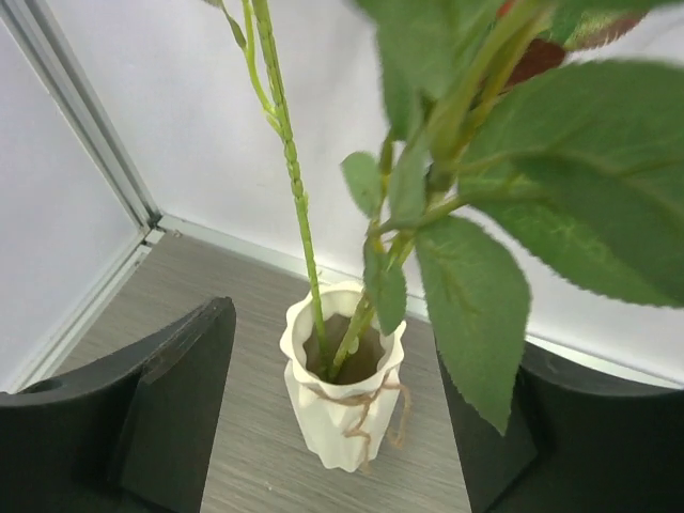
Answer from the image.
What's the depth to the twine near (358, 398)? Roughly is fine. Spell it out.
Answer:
two hundred thirty-seven millimetres
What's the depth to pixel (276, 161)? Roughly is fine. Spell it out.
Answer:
four hundred thirty-seven millimetres
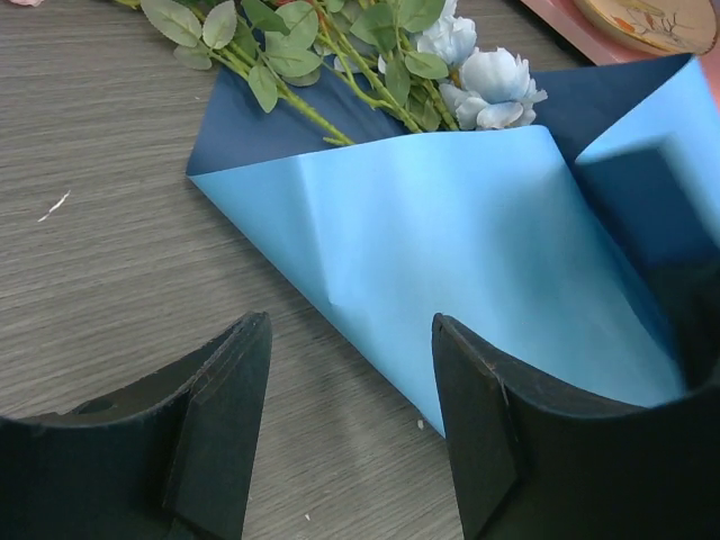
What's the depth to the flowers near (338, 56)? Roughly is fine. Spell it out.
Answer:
three hundred one millimetres
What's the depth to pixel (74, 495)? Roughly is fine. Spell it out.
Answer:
fifty-two millimetres
